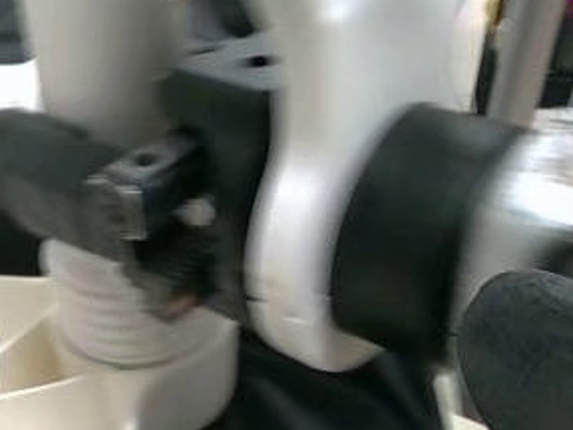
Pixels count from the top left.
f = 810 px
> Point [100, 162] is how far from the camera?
roughly 0.156 m
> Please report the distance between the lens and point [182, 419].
roughly 0.253 m
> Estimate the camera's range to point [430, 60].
roughly 0.145 m
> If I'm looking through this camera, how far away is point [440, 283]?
roughly 0.135 m
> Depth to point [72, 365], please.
roughly 0.241 m
